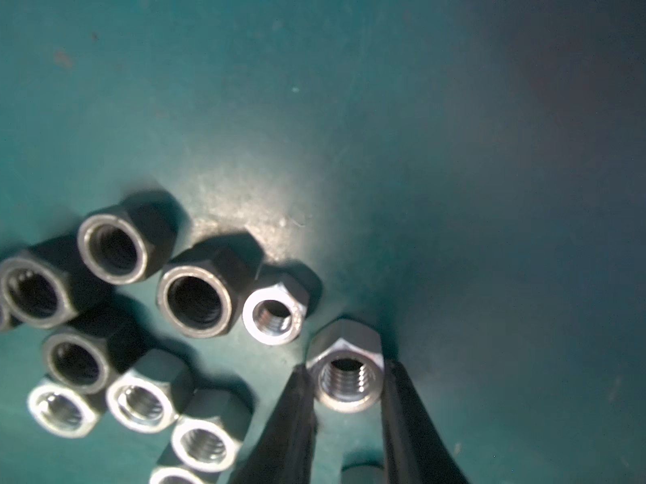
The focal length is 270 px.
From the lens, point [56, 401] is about 11cm away.
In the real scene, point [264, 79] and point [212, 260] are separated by 5cm, point to point.
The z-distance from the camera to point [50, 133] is 8cm.
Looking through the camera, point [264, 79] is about 7cm away.
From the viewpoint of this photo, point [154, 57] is 7cm away.
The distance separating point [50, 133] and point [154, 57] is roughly 4cm.
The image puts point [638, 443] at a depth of 9cm.
